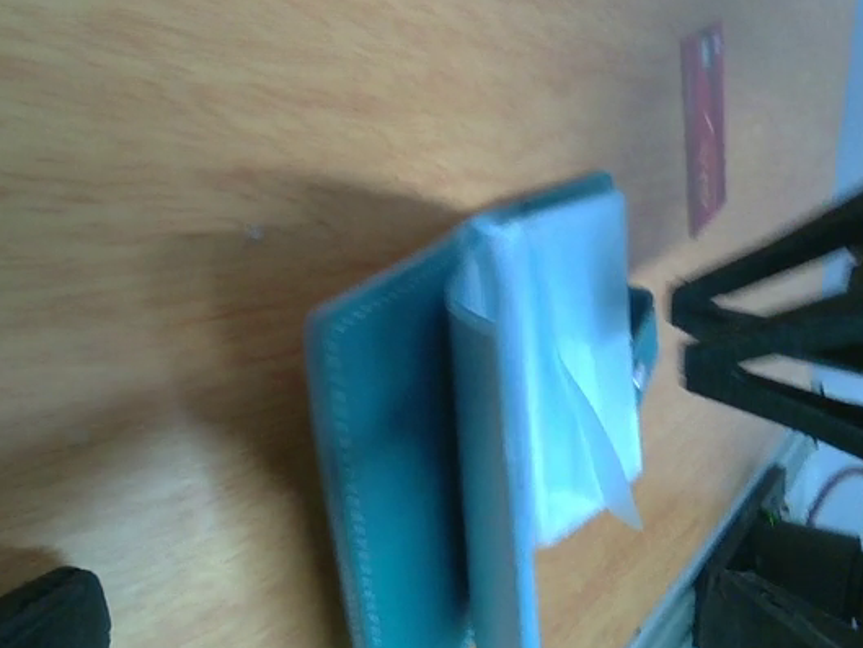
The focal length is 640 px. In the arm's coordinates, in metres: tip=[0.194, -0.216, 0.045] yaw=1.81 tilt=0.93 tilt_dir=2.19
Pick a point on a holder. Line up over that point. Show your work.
Holder: at (405, 485)
Going straight down, the gripper lands at: (240, 538)
Gap right in the picture ~ 0.025 m
Gap up in the picture ~ 0.008 m
Picture right, in the arm's axes = (cos(yaw), sin(yaw)) = (cos(1.81), sin(1.81)) = (-0.237, 0.972)
Picture up, in the arm's axes = (-sin(yaw), cos(yaw)) = (-0.972, -0.237)
Move = gap right * picture right + gap up * picture up = 0.025 * (-0.237, 0.972) + 0.008 * (-0.972, -0.237) = (-0.014, 0.022) m
Goal = tip + move = (0.194, -0.216) + (-0.014, 0.022) = (0.180, -0.194) m
Length of the move = sqrt((-0.014)**2 + 0.022**2) = 0.026 m
Lined up before the move (within 0.02 m)? 0.026 >= 0.02, so no
